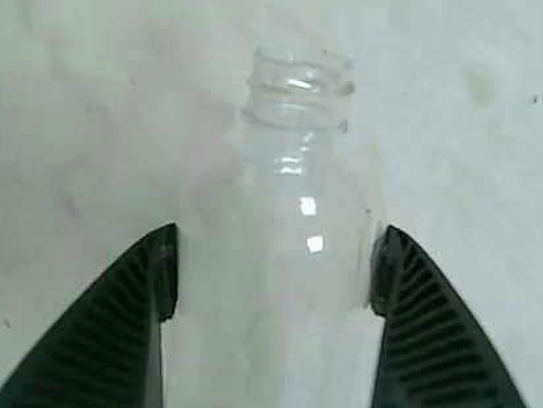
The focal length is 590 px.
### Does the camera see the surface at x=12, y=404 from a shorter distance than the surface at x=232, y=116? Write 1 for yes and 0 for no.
1

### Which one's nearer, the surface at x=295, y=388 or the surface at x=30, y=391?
the surface at x=30, y=391

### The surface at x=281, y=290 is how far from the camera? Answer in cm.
approximately 15.9 cm

